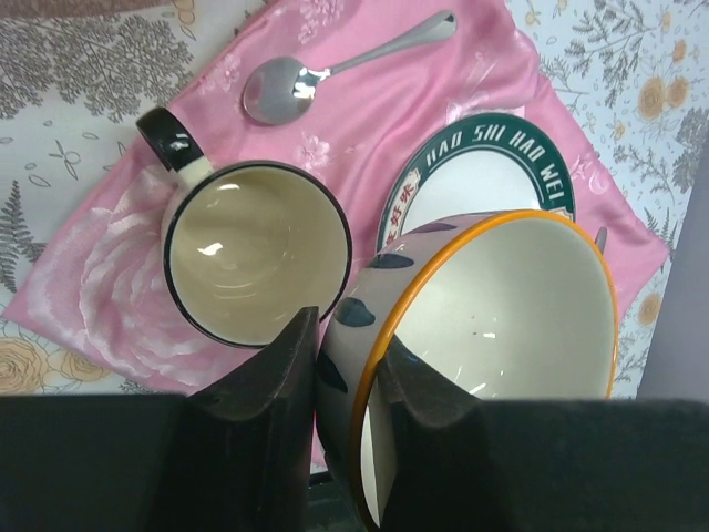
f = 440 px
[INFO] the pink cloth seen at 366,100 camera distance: 290 mm
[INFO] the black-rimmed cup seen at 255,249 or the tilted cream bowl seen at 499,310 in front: The tilted cream bowl
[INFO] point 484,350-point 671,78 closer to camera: Point 484,350
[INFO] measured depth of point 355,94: 287 mm
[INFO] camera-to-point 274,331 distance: 217 mm
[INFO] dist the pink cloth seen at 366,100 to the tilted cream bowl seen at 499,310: 181 mm
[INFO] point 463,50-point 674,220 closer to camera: Point 463,50
